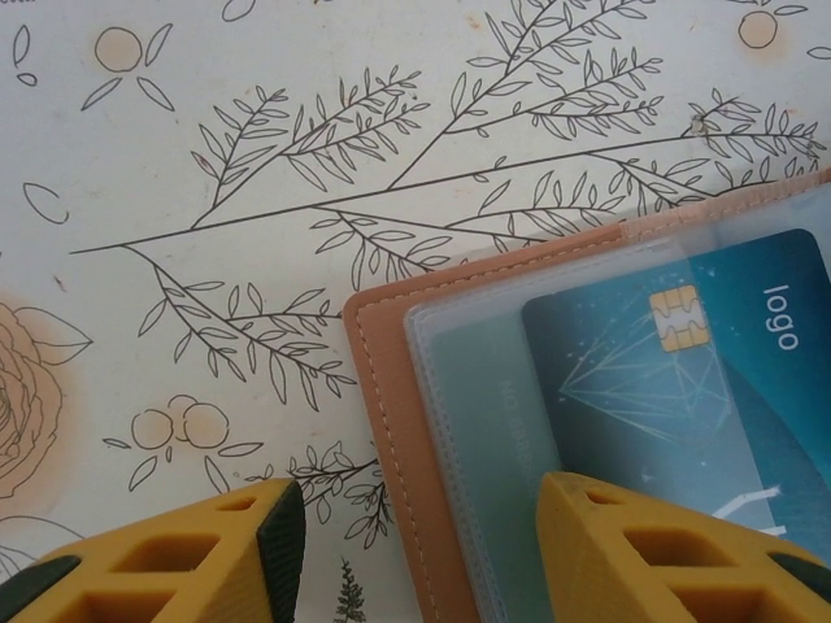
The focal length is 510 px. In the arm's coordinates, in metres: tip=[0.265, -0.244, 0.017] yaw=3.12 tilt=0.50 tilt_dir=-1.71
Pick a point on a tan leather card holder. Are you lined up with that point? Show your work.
Tan leather card holder: at (373, 314)
Where the gripper would land: (418, 488)
Error right in the image: about -0.008 m
Error up in the image: about 0.035 m
Image right, in the arm's axes = (cos(yaw), sin(yaw)) = (cos(3.12), sin(3.12)) = (-1.000, 0.022)
Image up, in the arm's axes = (-sin(yaw), cos(yaw)) = (-0.022, -1.000)
Move = error right * image right + error up * image up = -0.008 * (-1.000, 0.022) + 0.035 * (-0.022, -1.000) = (0.007, -0.035) m
New position = tip + move = (0.265, -0.244) + (0.007, -0.035) = (0.272, -0.279) m
Length of the move = sqrt(0.007^2 + (-0.035)^2) = 0.036 m
Lined up (within 0.02 m)? 0.036 >= 0.02, so no
